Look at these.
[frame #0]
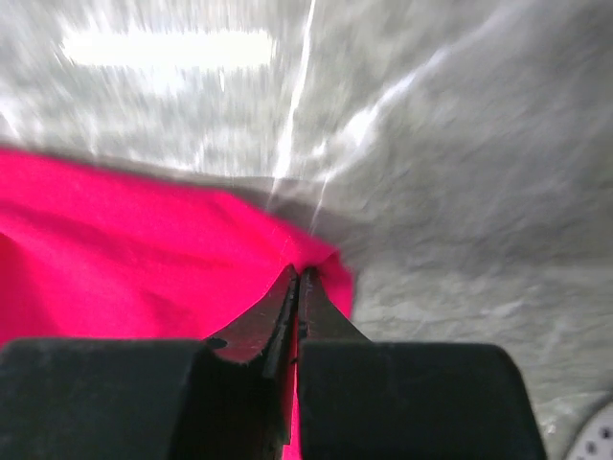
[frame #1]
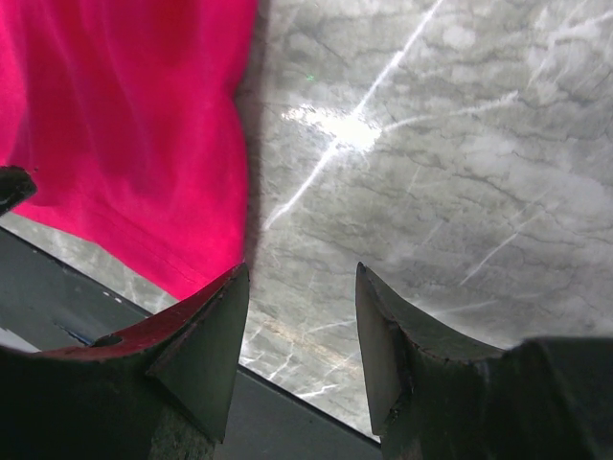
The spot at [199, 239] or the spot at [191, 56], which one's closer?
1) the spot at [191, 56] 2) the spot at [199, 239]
1
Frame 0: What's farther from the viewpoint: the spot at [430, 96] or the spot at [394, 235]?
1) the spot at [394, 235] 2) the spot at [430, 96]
1
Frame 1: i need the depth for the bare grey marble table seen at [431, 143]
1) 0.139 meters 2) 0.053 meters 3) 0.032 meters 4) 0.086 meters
1
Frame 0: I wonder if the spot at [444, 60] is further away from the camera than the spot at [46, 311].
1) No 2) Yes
1
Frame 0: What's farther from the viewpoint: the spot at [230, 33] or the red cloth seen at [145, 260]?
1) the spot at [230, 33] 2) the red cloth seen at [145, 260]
2
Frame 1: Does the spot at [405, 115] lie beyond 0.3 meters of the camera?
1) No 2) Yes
1
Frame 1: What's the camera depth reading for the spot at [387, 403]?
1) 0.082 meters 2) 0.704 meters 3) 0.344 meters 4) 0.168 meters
1
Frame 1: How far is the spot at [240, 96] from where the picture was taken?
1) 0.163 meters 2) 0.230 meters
1
